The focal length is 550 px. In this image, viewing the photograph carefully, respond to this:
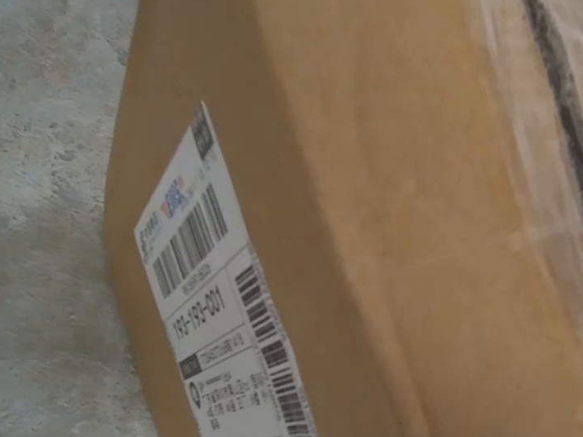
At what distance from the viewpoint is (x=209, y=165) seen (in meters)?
0.116

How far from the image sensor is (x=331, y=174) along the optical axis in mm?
86

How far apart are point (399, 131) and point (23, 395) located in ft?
0.554

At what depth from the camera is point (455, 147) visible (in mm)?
93

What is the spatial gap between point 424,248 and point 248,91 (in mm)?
38

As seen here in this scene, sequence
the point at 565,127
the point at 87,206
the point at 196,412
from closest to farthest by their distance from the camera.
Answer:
the point at 565,127 → the point at 196,412 → the point at 87,206

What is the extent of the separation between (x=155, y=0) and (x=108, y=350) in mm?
132

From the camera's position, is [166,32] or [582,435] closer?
[582,435]

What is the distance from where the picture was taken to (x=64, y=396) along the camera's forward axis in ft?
0.674

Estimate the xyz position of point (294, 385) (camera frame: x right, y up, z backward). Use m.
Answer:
(0.001, -0.029, -0.098)

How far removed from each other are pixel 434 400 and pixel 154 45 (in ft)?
0.303

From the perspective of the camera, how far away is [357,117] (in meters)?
0.090

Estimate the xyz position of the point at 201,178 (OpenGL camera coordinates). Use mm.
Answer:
(-17, 6, -119)

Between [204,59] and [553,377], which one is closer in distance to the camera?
[553,377]

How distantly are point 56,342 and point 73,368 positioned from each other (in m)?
0.010

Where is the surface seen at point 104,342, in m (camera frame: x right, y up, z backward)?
(-0.067, -0.045, -0.217)

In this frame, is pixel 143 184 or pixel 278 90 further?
pixel 143 184

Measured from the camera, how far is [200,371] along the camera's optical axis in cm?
14.6

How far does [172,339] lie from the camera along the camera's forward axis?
0.164 m

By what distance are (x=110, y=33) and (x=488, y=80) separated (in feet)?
0.680

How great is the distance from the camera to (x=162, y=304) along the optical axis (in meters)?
0.165

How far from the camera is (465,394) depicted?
75 millimetres

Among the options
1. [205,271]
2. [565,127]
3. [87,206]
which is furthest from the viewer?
[87,206]
